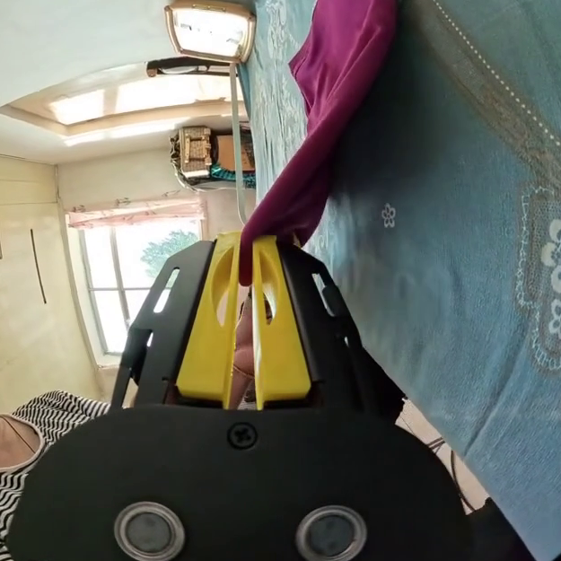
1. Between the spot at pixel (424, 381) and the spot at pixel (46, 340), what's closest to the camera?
The spot at pixel (424, 381)
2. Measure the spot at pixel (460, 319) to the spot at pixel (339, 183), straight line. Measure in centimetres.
23 centimetres
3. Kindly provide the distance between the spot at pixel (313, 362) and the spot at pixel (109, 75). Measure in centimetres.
191 centimetres
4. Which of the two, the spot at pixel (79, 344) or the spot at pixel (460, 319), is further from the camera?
The spot at pixel (79, 344)
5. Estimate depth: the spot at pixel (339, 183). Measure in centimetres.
32 centimetres
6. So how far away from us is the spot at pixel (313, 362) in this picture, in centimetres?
7 centimetres
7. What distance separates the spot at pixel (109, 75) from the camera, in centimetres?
98 centimetres
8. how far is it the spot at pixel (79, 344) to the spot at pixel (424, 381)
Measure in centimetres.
494 centimetres
